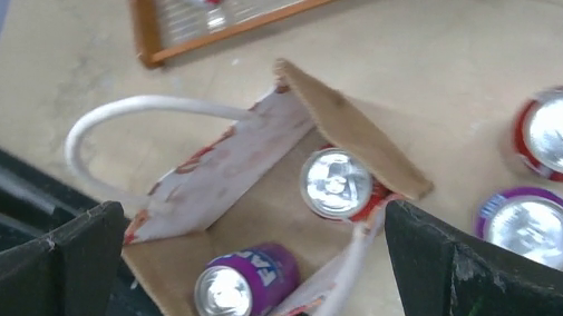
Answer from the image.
Input: Relative to the gripper, how far over to the left or right is the red can seen at column 557, row 134?
Output: right by 0.194 metres
Input: Relative to the gripper, how far over to the left or right is the purple can seen at column 245, row 283?
Output: left by 0.008 metres
Input: Relative to the gripper, how far over to the left or right is the white handle seen at column 136, row 105?
Output: left by 0.072 metres
Input: depth of the white handle seen at column 136, row 105
Output: ~0.265 metres
